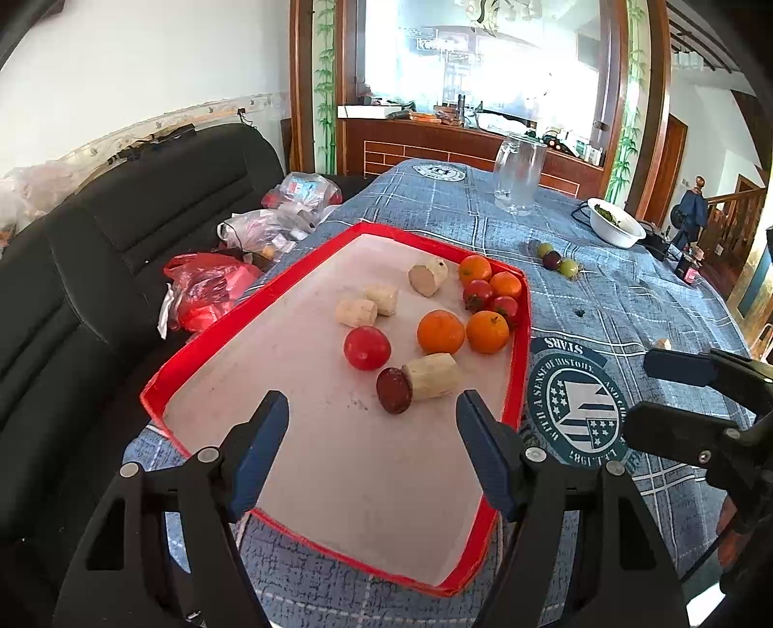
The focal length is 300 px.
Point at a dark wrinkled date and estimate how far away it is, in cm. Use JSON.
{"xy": [393, 387], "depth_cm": 18.0}
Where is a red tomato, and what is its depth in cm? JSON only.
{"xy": [366, 345], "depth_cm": 19.8}
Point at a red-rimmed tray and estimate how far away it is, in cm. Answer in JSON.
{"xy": [368, 487], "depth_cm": 14.8}
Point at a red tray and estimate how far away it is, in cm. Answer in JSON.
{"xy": [173, 376], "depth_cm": 16.2}
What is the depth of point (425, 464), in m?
0.160
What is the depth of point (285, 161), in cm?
157.7
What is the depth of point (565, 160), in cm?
92.4
